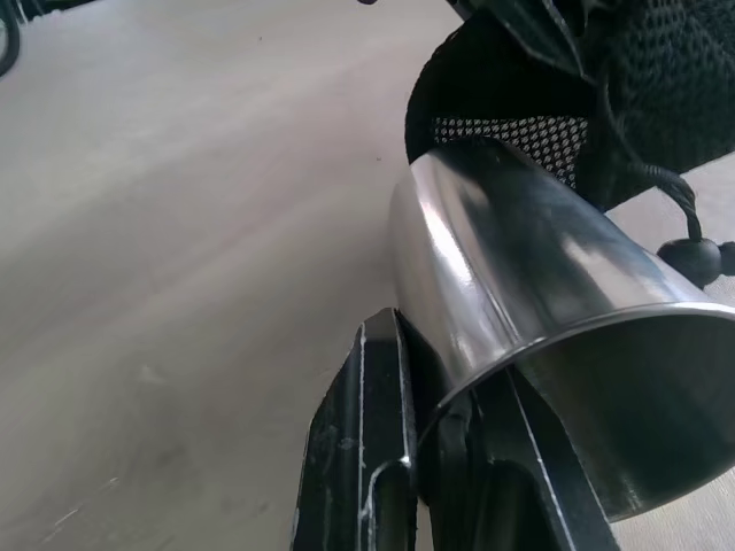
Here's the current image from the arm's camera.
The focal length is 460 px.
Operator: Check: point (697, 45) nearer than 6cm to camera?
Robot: No
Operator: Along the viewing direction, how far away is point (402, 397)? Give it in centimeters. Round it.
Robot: I'd say 6cm.
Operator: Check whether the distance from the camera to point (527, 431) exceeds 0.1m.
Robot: No
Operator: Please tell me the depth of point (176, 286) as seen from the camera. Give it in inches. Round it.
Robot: Point (176, 286) sits about 6in away.
